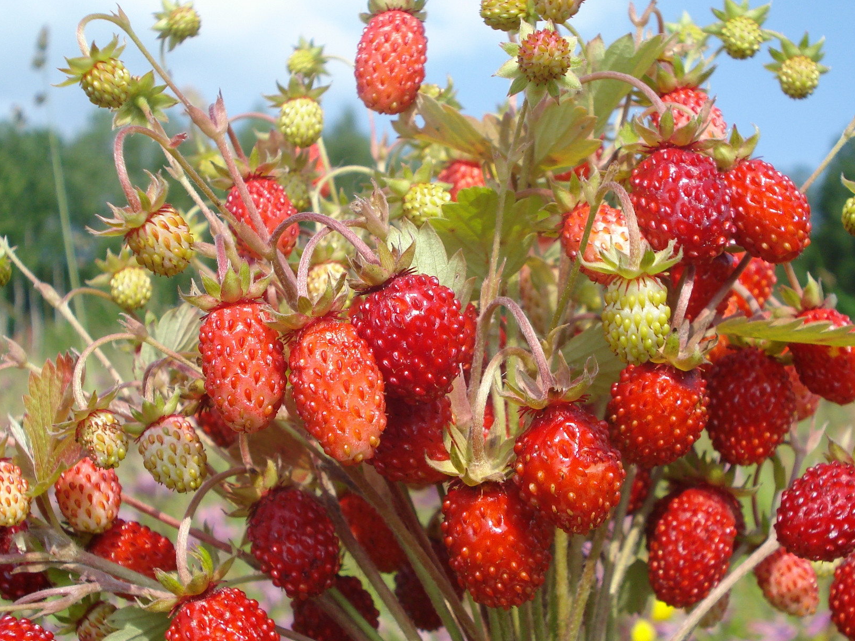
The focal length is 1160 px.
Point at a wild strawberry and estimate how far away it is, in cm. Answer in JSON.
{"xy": [338, 388], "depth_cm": 13.8}
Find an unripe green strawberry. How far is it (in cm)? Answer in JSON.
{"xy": [636, 317], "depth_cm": 14.4}
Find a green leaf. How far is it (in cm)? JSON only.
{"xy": [796, 330], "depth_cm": 15.5}
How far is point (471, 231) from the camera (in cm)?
16.7
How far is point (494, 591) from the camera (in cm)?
15.1
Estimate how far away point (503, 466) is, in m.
0.150
